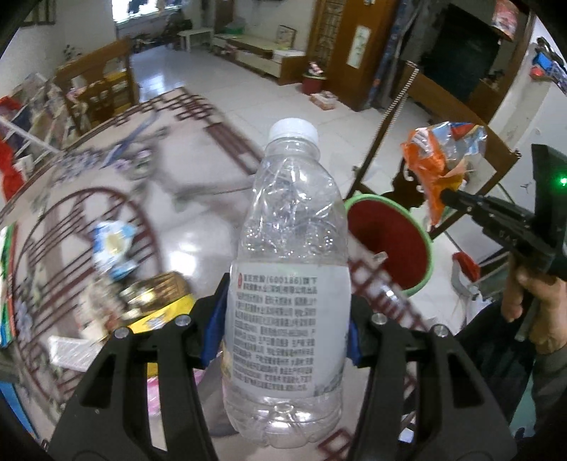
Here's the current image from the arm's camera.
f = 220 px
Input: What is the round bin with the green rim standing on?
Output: The round bin is standing on the pale tiled floor.
Input: How far is the spot at x=439, y=163 to the patterned table at x=106, y=199? [centimetres] Leave out the unit.
Output: 48.6
Input: Tell me if the patterned table at x=106, y=199 is farther away than the spot at x=458, y=178. Return a boolean.
Output: true
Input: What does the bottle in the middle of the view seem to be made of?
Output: Clear plastic
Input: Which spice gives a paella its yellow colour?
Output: Saffron
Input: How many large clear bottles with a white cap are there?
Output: One
